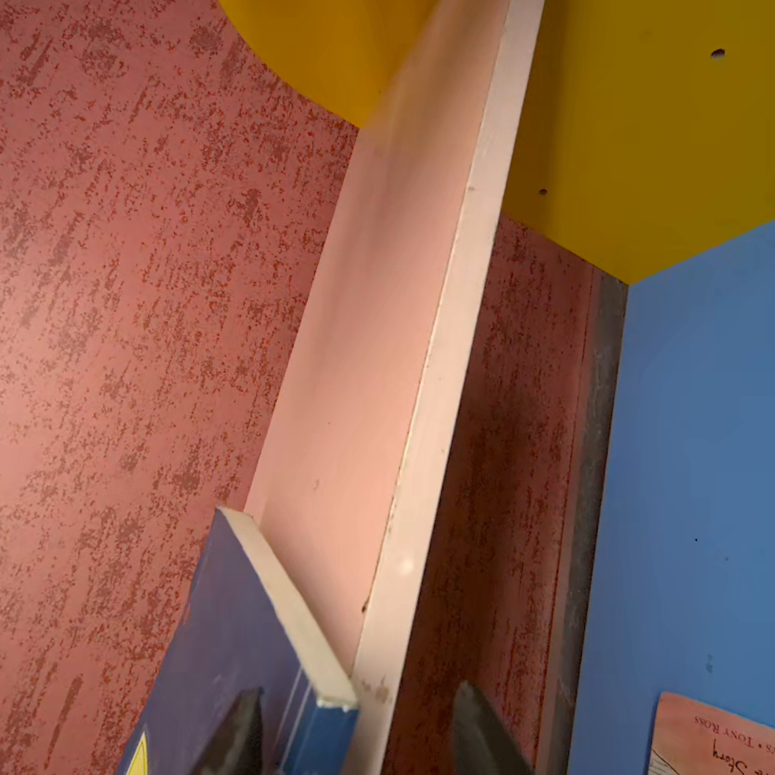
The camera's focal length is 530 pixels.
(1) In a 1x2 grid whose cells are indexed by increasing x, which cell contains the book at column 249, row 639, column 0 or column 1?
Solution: Column 0.
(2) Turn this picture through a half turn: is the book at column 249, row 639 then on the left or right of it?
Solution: Right.
